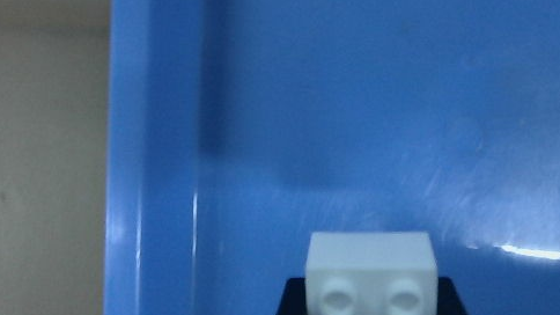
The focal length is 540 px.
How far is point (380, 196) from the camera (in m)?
0.205
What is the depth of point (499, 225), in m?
0.214
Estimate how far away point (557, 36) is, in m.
0.211
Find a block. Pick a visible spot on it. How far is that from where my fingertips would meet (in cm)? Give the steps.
Where the fingertips would meet: at (372, 304), depth ~ 16.0 cm
Block: at (371, 283), depth ~ 12.9 cm
Forward = object depth - fingertip depth = 12.9 - 16.0 = -3.1 cm
Right of the fingertips ~ -0.2 cm
Down from the fingertips ~ -1.6 cm
Straight-line distance = sqrt(forward**2 + right**2 + down**2) = sqrt((-3.1)**2 + (-0.2)**2 + (-1.6)**2) = 3.5 cm
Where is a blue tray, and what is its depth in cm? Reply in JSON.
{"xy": [377, 31], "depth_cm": 21.3}
